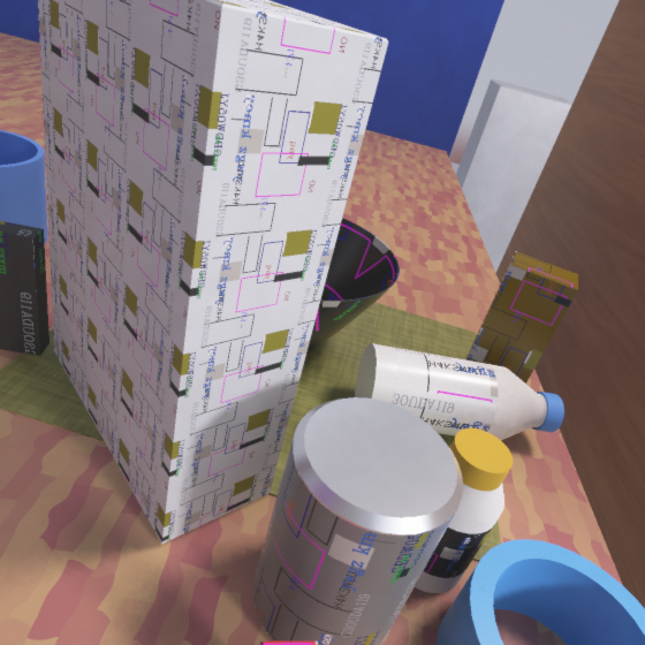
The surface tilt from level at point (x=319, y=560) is 90°.
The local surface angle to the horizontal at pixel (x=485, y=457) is 0°.
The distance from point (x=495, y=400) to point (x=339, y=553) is 21.3 cm.
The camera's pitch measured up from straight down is 59°.
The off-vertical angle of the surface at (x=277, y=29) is 0°.
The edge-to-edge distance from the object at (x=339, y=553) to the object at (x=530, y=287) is 19.8 cm.
